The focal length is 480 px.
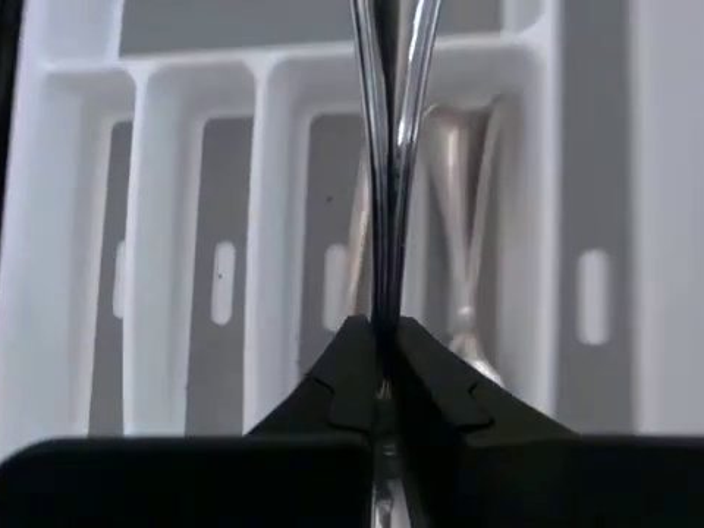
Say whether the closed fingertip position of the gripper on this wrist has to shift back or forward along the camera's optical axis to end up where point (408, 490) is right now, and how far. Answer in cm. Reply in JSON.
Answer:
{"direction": "back", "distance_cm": 2.3}

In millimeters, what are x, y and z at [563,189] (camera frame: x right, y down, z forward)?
(97, -34, 222)

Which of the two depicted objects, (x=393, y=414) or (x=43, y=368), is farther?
(x=43, y=368)

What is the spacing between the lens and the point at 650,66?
219mm

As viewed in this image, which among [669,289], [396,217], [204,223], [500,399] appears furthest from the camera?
[204,223]

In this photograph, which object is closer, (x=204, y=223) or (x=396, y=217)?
(x=396, y=217)

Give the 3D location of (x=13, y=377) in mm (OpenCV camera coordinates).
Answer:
(-158, 53, 215)

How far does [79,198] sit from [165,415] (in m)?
0.122

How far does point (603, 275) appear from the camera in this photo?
0.711ft

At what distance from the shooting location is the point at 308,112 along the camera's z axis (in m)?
0.232

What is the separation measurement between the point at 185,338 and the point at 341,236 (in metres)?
0.095

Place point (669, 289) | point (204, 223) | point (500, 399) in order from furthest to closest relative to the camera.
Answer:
point (204, 223) > point (669, 289) > point (500, 399)

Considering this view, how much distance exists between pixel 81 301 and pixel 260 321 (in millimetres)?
111

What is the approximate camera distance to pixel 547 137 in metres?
0.191

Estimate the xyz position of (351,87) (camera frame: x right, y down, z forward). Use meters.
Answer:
(-0.001, -0.081, 0.219)

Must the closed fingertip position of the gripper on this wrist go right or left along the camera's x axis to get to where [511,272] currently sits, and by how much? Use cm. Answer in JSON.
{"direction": "right", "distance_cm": 6.6}

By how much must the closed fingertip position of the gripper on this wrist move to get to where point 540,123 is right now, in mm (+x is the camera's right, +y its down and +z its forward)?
(70, -75, 87)

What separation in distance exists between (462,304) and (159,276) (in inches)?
5.71

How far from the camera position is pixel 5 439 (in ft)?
0.696

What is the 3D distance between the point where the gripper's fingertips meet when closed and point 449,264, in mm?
123

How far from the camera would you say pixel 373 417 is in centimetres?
6.5

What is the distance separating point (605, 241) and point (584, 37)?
0.097 metres

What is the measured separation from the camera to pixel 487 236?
0.223 m

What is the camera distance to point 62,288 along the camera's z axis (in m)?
0.238

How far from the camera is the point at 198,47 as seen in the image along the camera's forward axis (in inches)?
10.11

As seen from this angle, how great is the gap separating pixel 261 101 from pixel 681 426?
0.217 metres

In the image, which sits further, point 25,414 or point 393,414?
point 25,414
